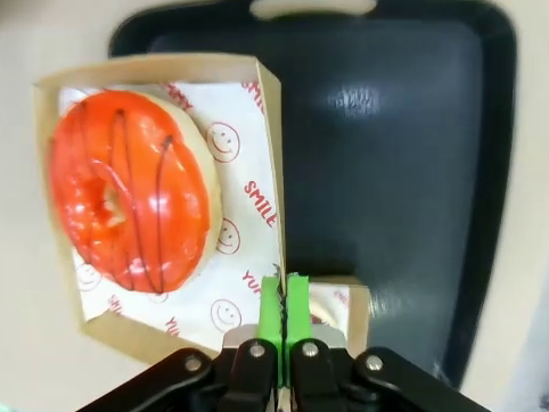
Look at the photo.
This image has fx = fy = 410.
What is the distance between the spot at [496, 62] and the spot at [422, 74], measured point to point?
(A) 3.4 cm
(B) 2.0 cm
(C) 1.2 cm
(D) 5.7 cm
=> (D) 5.7 cm
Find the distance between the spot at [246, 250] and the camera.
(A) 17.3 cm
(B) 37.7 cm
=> (A) 17.3 cm
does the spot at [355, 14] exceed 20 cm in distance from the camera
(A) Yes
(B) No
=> (A) Yes
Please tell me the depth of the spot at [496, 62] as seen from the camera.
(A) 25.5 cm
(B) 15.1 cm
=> (A) 25.5 cm
